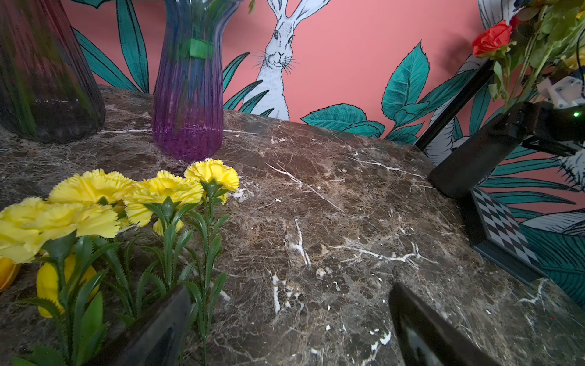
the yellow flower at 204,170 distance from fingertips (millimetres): 202
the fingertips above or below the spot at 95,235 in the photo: below
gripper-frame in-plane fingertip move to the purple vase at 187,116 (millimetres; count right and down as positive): -138, -30
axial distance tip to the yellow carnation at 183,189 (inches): 5.3
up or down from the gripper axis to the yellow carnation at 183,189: down
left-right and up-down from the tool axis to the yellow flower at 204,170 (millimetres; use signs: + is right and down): -104, 22
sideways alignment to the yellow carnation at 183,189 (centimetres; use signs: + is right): -11.4
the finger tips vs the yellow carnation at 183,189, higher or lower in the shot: lower
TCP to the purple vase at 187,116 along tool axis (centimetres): 22.8
